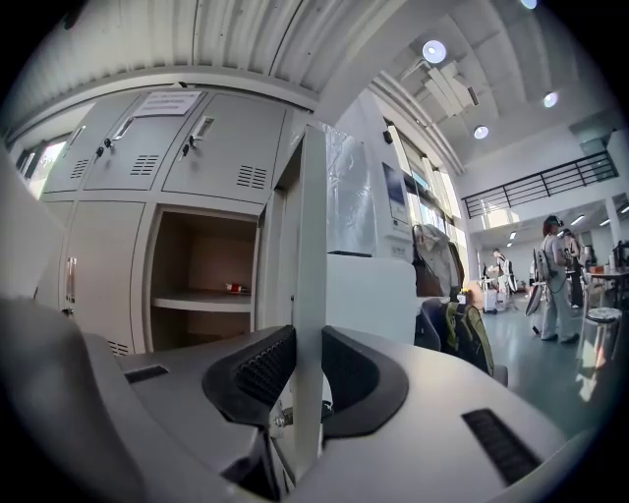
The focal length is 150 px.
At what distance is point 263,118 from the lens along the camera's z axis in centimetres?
37.6

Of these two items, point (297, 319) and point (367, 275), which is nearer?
point (297, 319)

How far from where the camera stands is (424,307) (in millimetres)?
643

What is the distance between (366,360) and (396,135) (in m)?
4.002

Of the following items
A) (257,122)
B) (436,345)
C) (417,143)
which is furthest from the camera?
(417,143)

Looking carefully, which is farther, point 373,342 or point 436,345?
point 436,345

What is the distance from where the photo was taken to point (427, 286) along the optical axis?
127.0cm

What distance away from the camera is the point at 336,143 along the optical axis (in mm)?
614

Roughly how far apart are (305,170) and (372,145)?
1.857 m

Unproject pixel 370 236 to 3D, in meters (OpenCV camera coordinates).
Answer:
(0.246, -0.068, 0.618)

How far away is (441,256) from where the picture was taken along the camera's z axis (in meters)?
1.443

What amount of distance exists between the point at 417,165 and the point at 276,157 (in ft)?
13.338

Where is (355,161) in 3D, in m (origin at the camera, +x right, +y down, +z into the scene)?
(0.208, -0.447, 0.652)

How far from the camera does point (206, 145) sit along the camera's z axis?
292 millimetres

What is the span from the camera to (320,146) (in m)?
0.116

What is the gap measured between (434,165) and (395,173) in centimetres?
386.1

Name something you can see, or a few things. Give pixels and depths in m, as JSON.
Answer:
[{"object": "shelf", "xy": [201, 303], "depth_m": 0.292}]

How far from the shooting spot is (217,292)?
1.662 feet
